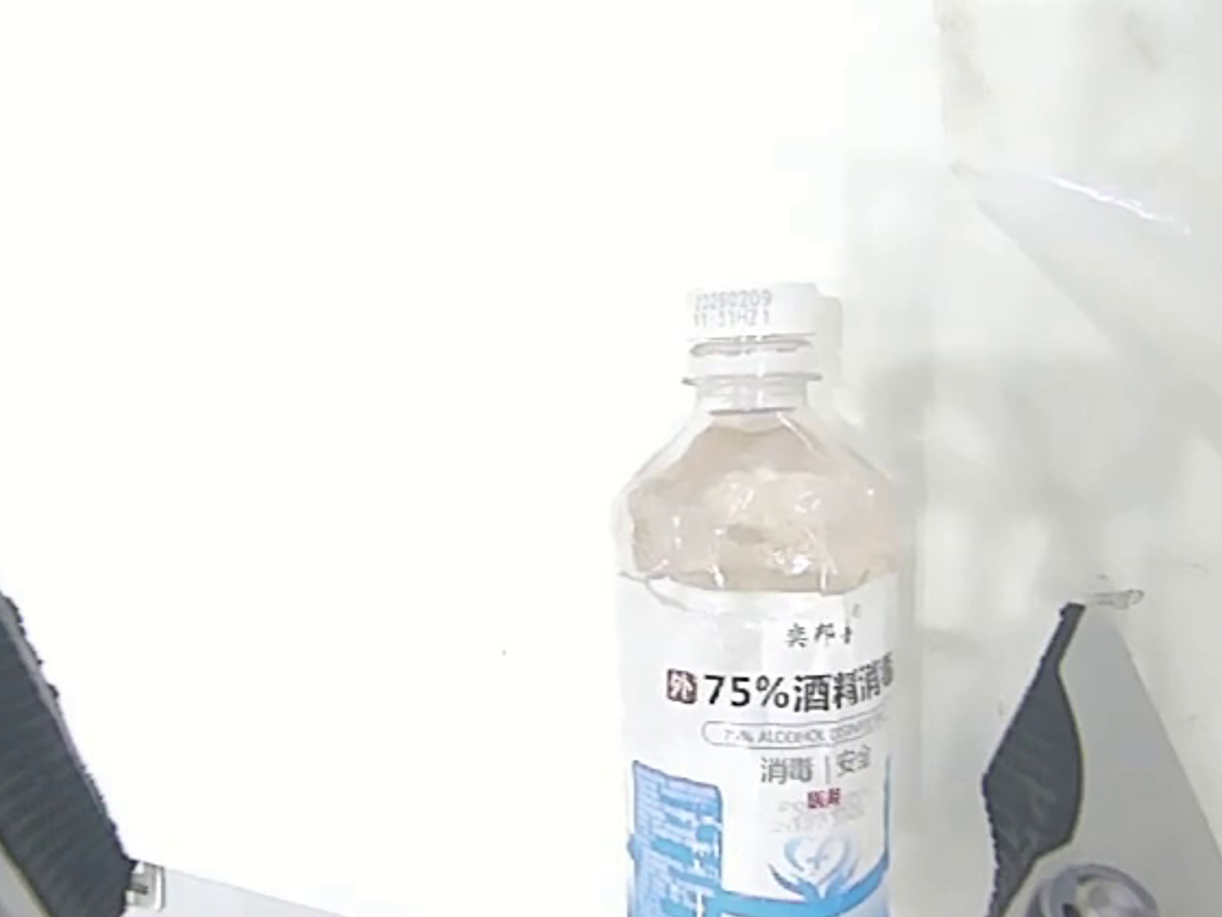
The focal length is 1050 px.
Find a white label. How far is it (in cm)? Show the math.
Position in the image: (752, 702)
Edge pixels: (628, 778), (887, 778)
Span in pixels = 887 - 628 = 259 px
True span ≈ 5.8 cm
Depth = focal length · true span / span in pixels = 1050 · 5.8 / 259 = 23.5 cm
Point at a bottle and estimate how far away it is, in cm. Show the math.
Position in the image: (763, 534)
Edge pixels: (621, 674), (896, 674)
Span in pixels = 896 - 621 = 275 px
True span ≈ 6.0 cm
Depth = focal length · true span / span in pixels = 1050 · 6.0 / 275 = 22.9 cm
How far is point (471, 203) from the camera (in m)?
0.276
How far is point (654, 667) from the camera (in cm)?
23.1
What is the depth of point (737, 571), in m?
0.219
